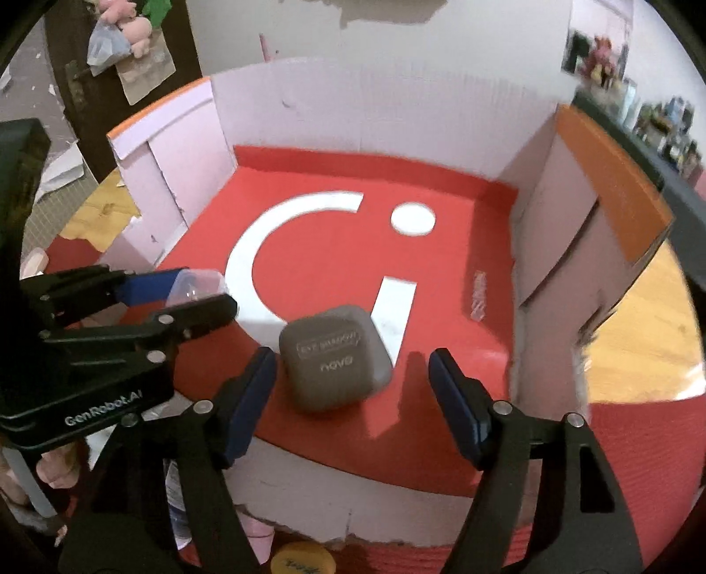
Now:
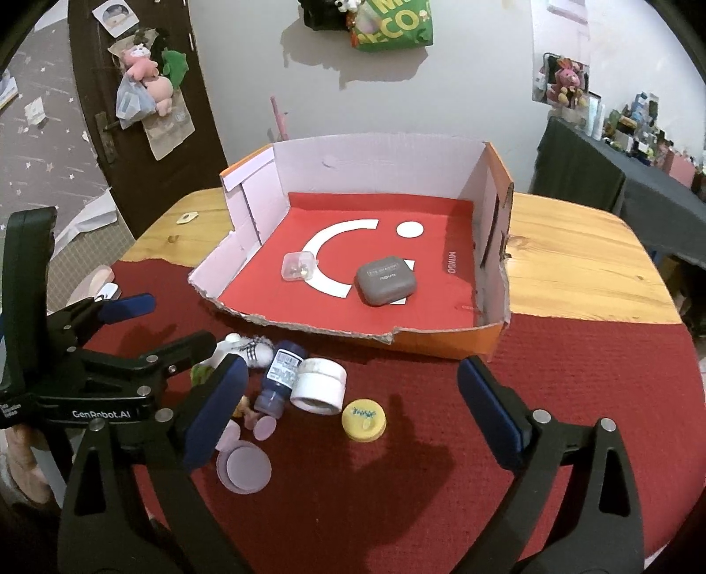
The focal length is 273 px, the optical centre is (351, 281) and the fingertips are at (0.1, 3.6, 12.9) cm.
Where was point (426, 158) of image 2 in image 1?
[451, 108]
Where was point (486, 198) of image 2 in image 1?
[548, 189]
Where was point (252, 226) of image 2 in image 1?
[171, 203]
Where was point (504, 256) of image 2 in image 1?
[588, 342]
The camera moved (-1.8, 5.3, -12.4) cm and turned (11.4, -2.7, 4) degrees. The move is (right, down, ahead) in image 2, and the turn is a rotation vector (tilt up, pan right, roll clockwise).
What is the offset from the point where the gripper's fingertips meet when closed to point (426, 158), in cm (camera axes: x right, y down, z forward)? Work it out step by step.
Same point in image 1: (451, 108)
Lens distortion: too large to triangulate
Depth by eye ≈ 29.0 cm
Right of the camera ≈ 8.9 cm
Down from the camera ≈ -14.5 cm
From the fingertips = (right, down, depth) − fingertips = (8.9, -14.5, 29.0) − (0.1, 3.6, 12.9) = (8.8, -18.1, 16.1) cm
If I closed now, would that point be between the fingertips? no
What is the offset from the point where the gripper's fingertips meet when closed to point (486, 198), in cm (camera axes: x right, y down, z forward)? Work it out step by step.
Same point in image 1: (548, 189)
Lens distortion: too large to triangulate
Depth by eye ≈ 26.8 cm
Right of the camera ≈ 15.2 cm
Down from the camera ≈ -9.3 cm
From the fingertips = (right, down, depth) − fingertips = (15.2, -9.3, 26.8) − (0.1, 3.6, 12.9) = (15.1, -12.9, 13.9) cm
If I closed now, would that point be between the fingertips? no
